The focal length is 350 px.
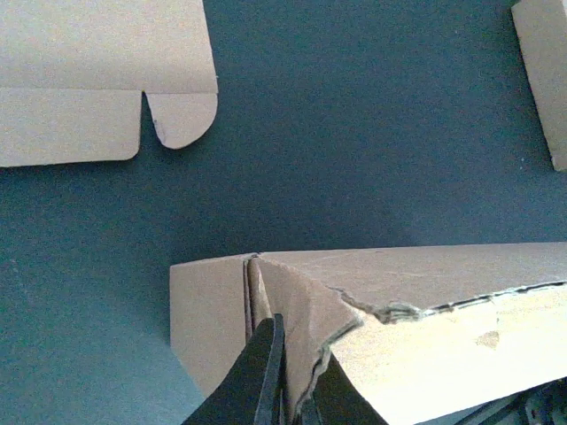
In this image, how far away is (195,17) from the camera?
0.297 meters

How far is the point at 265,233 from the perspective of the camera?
0.300 meters

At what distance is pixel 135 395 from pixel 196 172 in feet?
0.554

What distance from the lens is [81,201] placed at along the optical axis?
24.4 cm

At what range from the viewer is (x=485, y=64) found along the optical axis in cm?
47.6

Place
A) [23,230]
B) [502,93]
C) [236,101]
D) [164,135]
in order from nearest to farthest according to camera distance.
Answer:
[23,230], [164,135], [236,101], [502,93]

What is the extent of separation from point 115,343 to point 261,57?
269 mm

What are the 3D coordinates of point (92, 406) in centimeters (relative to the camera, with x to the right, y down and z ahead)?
(-12.7, 12.7, 22.8)

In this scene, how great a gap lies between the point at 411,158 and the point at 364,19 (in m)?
0.166

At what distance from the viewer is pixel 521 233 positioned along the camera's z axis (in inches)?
17.84

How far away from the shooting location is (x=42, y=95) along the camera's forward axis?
0.782 ft

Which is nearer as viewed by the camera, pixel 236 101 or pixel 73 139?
pixel 73 139

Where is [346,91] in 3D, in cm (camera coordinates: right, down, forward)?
(6.5, -12.9, 36.2)

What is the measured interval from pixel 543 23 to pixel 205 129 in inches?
20.82

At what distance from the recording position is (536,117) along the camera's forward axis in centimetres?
51.0

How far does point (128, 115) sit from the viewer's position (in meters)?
0.260

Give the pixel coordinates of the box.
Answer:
(425, 293)

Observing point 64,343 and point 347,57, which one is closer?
point 64,343
